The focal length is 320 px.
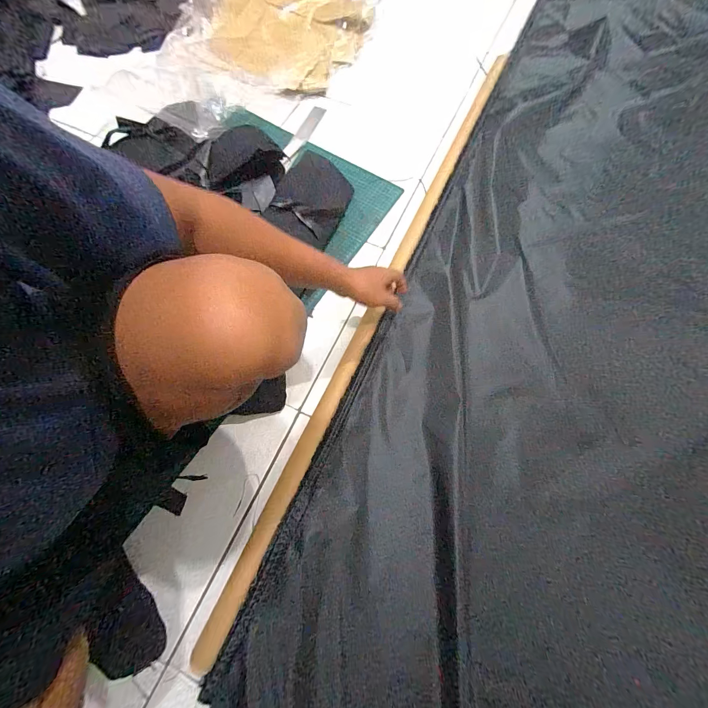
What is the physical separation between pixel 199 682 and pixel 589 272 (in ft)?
3.214

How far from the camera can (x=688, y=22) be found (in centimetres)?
100.9

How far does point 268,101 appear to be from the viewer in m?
0.850

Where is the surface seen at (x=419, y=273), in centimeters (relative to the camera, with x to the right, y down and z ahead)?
(13.2, -16.3, 64.4)

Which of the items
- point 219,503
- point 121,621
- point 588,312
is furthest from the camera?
point 588,312

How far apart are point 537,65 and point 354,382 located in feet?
3.516

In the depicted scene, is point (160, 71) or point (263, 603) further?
point (160, 71)

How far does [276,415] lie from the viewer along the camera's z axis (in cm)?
58.3

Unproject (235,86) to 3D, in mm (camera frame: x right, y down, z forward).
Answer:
(-268, -607, 718)

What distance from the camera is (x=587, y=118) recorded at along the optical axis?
856 mm

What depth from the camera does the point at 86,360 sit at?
31.7 cm

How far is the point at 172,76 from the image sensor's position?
697mm

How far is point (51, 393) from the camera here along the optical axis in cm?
30.6

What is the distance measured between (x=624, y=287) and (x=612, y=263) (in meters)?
0.066

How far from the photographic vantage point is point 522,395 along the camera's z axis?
560 mm

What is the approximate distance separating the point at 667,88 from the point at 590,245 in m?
0.647

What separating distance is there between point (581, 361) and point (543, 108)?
0.708 m

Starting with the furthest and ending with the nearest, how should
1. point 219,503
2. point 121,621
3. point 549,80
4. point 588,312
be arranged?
point 549,80
point 588,312
point 219,503
point 121,621

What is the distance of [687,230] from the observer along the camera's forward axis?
680mm

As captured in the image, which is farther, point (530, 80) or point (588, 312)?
point (530, 80)

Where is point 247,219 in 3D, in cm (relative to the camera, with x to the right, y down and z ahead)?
(-12.3, -15.6, 36.7)

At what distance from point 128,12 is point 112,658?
1.545m

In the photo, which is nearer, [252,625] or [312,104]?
[252,625]
